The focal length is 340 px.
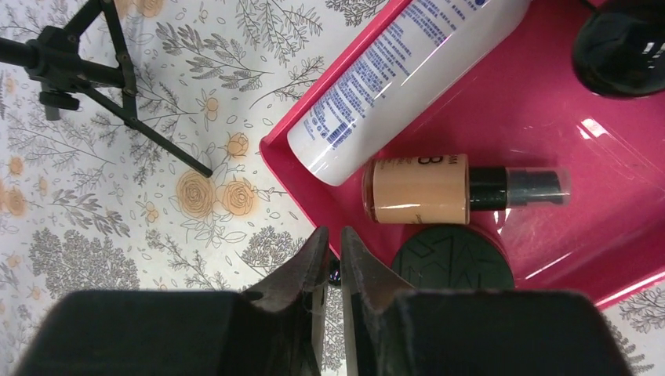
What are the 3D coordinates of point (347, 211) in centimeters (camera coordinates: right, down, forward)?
(0.8, 1.2, 21.9)

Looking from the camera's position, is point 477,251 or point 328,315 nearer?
point 477,251

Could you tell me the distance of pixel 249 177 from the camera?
0.25 metres

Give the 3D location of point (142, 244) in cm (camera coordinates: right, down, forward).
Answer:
(-17.0, 4.6, 29.7)

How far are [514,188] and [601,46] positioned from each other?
77 millimetres

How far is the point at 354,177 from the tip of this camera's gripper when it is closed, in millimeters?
71

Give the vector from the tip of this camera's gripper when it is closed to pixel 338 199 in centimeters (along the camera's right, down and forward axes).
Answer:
(0.3, -1.3, 7.0)

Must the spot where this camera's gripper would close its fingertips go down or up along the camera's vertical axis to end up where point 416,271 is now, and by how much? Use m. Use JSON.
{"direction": "down", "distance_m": 0.024}

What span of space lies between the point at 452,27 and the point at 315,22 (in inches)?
4.32

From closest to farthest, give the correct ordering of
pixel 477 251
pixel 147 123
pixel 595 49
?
pixel 595 49 < pixel 477 251 < pixel 147 123

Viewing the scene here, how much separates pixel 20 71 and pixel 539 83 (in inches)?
17.76

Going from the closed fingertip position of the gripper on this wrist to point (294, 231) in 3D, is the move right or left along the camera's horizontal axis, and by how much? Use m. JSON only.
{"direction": "left", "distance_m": 0.029}

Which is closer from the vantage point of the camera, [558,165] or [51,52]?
[558,165]

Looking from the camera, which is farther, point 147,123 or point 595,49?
point 147,123

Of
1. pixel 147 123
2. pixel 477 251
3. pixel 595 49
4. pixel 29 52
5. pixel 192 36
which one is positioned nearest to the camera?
pixel 595 49

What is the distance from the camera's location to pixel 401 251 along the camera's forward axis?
0.18 m

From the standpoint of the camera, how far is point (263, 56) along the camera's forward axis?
0.24 m

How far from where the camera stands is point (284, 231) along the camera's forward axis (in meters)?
0.25

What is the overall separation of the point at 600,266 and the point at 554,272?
0.02 metres

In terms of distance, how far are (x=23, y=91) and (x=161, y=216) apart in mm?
208

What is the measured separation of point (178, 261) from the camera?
284mm

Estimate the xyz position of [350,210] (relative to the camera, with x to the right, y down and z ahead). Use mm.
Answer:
(10, 12, 219)

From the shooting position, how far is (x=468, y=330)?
0.101ft

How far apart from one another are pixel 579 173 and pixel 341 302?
0.531 ft

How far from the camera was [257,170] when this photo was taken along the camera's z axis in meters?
0.25

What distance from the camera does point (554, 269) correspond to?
179mm

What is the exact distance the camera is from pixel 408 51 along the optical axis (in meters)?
0.15
